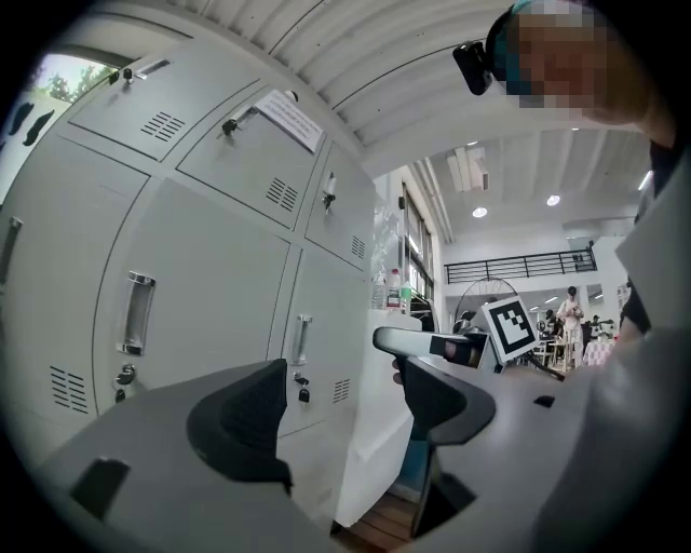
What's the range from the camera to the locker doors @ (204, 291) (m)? Around 0.211 meters
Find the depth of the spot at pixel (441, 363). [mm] Around 71 millimeters
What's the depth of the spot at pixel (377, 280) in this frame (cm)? Around 64.8 centimeters
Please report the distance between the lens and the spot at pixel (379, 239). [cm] Around 81.8 centimeters
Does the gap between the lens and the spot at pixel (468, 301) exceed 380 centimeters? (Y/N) Y
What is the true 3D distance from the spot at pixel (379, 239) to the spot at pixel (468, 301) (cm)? Around 586.6 centimeters
